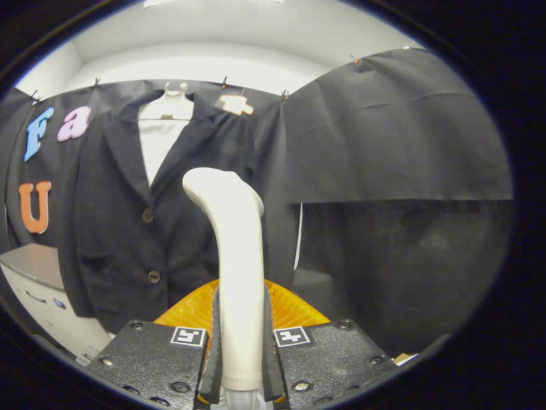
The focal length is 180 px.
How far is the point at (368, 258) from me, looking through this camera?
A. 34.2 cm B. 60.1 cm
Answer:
B.
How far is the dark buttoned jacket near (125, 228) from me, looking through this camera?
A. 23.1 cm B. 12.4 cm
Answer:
A.
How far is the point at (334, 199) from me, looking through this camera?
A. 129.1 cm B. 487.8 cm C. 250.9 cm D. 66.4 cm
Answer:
D.
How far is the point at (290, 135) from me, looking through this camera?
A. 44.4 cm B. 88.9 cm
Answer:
B.
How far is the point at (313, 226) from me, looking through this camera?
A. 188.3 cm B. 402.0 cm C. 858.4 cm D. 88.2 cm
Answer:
D.
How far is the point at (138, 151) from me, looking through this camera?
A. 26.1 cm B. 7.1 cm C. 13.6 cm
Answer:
A.
